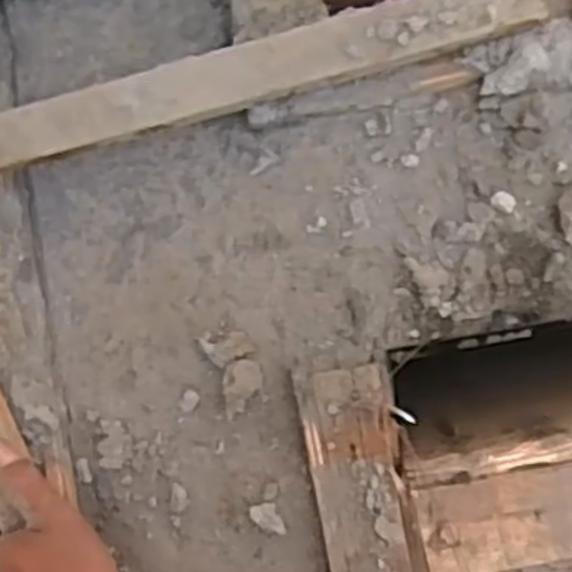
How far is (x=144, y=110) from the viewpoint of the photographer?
1.621 feet

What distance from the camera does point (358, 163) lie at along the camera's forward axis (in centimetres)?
53.0

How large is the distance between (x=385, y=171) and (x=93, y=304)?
204 millimetres

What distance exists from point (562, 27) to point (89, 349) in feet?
1.132

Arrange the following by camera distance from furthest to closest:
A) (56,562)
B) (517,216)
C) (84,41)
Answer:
(84,41), (517,216), (56,562)

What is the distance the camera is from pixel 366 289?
20.66 inches

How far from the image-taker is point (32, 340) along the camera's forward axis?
0.535 metres

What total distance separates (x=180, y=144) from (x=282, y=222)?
0.084 metres

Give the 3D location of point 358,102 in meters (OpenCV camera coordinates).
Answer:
(0.044, -0.112, 0.526)

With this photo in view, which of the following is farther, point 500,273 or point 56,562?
point 500,273

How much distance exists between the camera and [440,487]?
0.495 meters

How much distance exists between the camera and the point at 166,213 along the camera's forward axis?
21.49 inches

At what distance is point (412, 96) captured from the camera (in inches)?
20.58

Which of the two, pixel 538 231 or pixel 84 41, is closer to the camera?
pixel 538 231

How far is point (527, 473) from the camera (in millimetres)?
492

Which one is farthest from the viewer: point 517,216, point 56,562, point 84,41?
point 84,41

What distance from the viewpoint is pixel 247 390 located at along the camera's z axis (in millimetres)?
523

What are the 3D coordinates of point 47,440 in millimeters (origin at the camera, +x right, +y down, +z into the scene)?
(-149, 96, 528)

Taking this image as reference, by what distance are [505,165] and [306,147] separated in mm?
121

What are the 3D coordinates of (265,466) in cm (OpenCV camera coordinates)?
(-1.2, 11.1, 52.5)

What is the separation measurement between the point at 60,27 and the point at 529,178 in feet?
1.039

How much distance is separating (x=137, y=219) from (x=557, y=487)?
0.989ft

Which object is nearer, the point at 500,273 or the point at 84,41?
the point at 500,273
